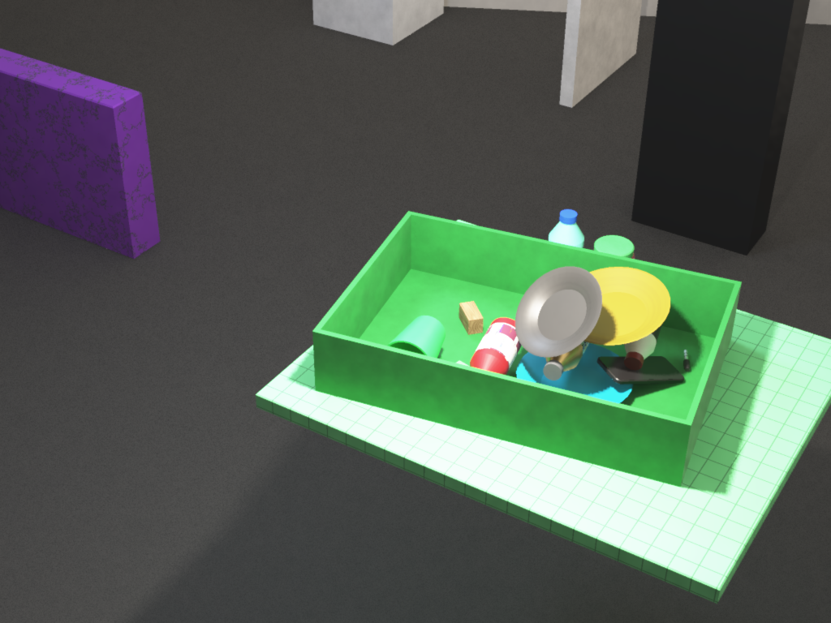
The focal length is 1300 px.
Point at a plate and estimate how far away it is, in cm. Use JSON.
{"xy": [628, 306], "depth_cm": 212.7}
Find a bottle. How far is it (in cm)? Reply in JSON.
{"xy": [497, 347], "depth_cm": 205.6}
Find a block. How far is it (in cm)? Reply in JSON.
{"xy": [471, 318], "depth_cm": 221.9}
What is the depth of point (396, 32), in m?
5.03
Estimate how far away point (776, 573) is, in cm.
278.6
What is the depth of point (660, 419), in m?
1.87
